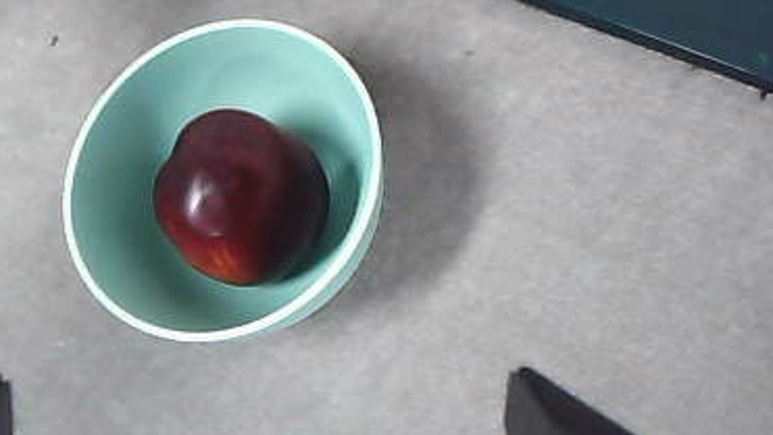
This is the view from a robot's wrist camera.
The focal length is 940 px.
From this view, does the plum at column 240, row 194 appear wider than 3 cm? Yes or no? yes
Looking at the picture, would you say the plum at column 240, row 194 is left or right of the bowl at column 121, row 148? right
